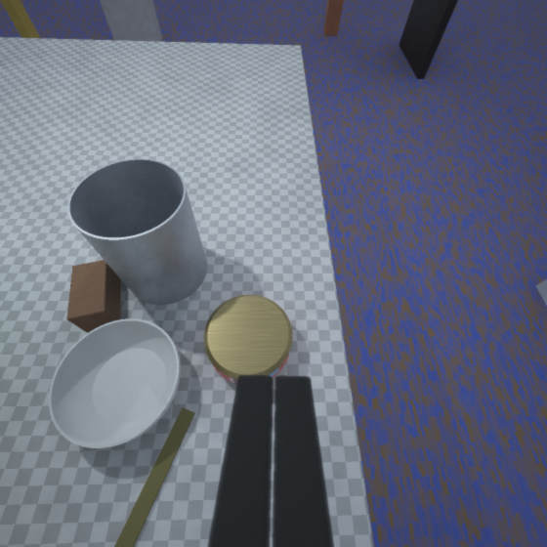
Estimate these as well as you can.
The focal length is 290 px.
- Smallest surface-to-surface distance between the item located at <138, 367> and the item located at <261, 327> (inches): 1.0
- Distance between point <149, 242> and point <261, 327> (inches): 4.9
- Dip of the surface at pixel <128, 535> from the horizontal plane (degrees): 0
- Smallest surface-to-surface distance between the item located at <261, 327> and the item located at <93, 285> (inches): 3.9
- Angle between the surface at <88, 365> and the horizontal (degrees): 46
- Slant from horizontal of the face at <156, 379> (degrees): 0
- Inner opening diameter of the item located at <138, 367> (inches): 4.1
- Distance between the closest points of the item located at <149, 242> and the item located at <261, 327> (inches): 1.9
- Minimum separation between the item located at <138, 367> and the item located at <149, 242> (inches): 1.2
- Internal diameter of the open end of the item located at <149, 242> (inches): 3.6
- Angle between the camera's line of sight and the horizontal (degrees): 59
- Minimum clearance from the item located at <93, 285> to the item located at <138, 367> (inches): 0.5
